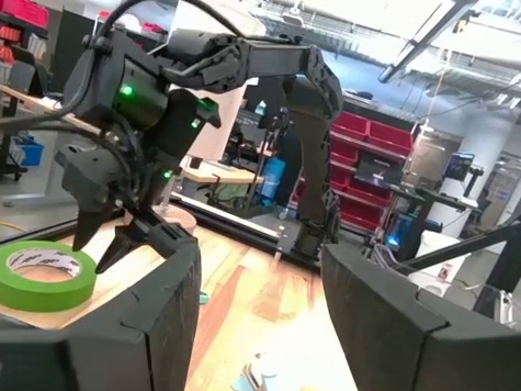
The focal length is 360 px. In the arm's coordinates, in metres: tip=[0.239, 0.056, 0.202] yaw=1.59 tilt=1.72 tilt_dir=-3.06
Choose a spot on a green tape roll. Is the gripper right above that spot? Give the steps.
Green tape roll: at (25, 294)
Where the gripper would land: below the picture
Offset right in the picture ≈ -0.172 m
Offset up in the picture ≈ 0.238 m
Picture right, in the arm's axes = (cos(yaw), sin(yaw)) = (cos(1.59), sin(1.59)) = (-0.019, 1.000)
Picture up, in the arm's axes = (-sin(yaw), cos(yaw)) = (-1.000, -0.019)
Move = offset right * picture right + offset up * picture up = -0.172 * (-0.019, 1.000) + 0.238 * (-1.000, -0.019) = (-0.235, -0.177) m
New position = tip + move = (0.239, 0.056) + (-0.235, -0.177) = (0.004, -0.121) m
Distance to move = sqrt((-0.235)^2 + (-0.177)^2) = 0.294 m
Lined up (within 0.02 m)? 0.294 >= 0.02, so no
